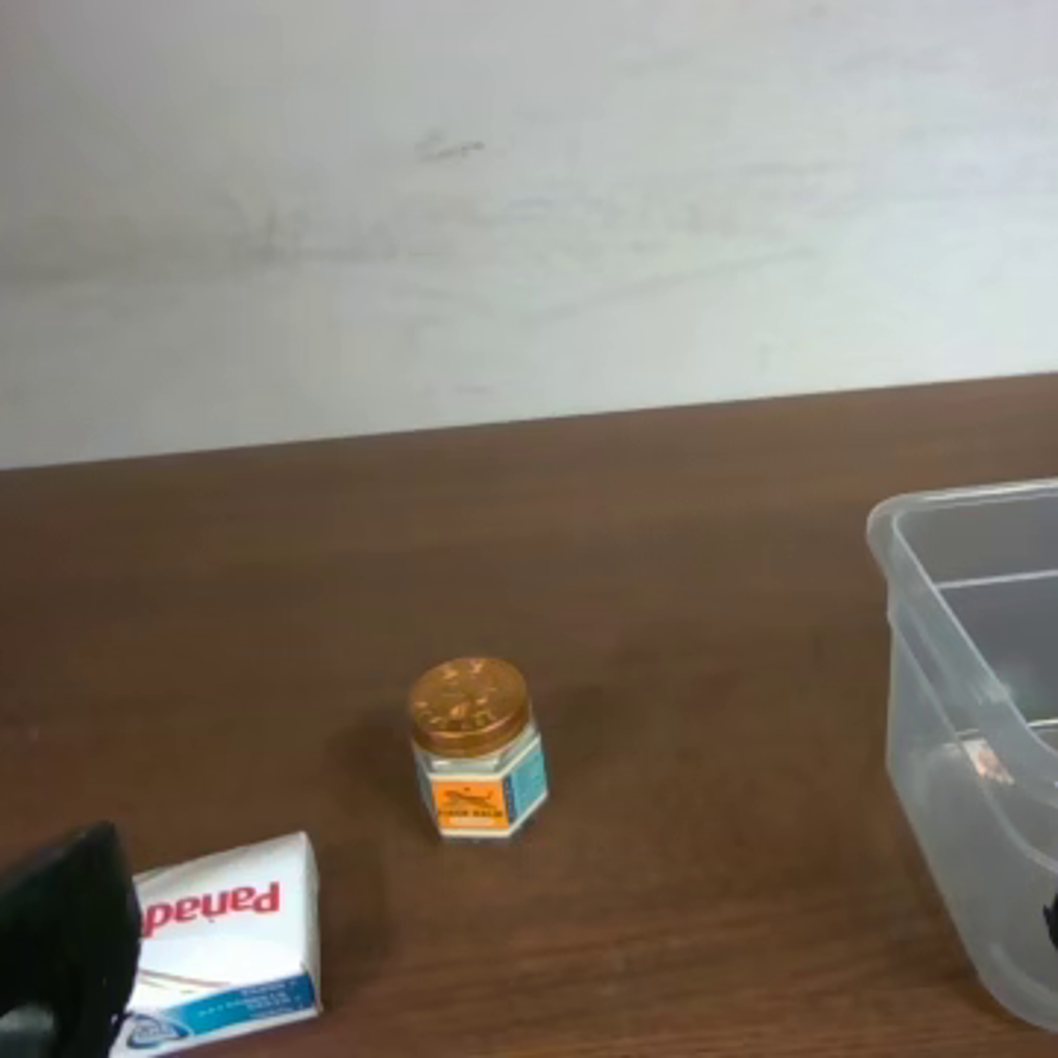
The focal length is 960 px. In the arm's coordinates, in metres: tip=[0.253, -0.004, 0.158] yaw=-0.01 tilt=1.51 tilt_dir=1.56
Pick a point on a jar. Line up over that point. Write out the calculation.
Jar: at (468, 703)
Spot straight below the gripper: below the picture
Error right in the picture ≈ -0.050 m
Error up in the picture ≈ 0.167 m
Picture right, in the arm's axes = (cos(yaw), sin(yaw)) = (cos(-0.01), sin(-0.01)) = (1.000, -0.010)
Picture up, in the arm's axes = (-sin(yaw), cos(yaw)) = (0.010, 1.000)
Move = error right × picture right + error up × picture up = -0.050 × (1.000, -0.010) + 0.167 × (0.010, 1.000) = (-0.048, 0.168) m
Target = tip + move = (0.253, -0.004) + (-0.048, 0.168) = (0.205, 0.164) m
Length of the move = √((-0.048)² + 0.168²) = 0.175 m
Lined up to begin with (within 0.02 m)? 0.175 ≥ 0.02, so no
